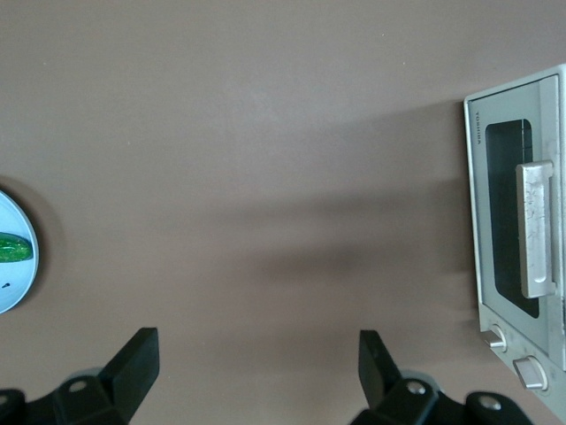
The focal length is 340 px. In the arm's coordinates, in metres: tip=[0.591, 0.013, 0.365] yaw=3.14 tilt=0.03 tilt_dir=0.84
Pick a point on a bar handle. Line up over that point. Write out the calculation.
Bar handle: pixel (533, 174)
Going straight down, the gripper lands at: (287, 210)
Error right in the image ≈ 0.238 m
Error up in the image ≈ 0.058 m
Image right, in the arm's axes = (cos(yaw), sin(yaw)) = (cos(3.14), sin(3.14)) = (-1.000, 0.002)
Image up, in the arm's axes = (-sin(yaw), cos(yaw)) = (-0.002, -1.000)
Move = error right × image right + error up × image up = 0.238 × (-1.000, 0.002) + 0.058 × (-0.002, -1.000) = (-0.238, -0.058) m
New position = tip + move = (0.591, 0.013) + (-0.238, -0.058) = (0.353, -0.045) m
Distance to move = √((-0.238)² + (-0.058)²) = 0.245 m
Lined up before the move (within 0.02 m)? 0.245 ≥ 0.02, so no
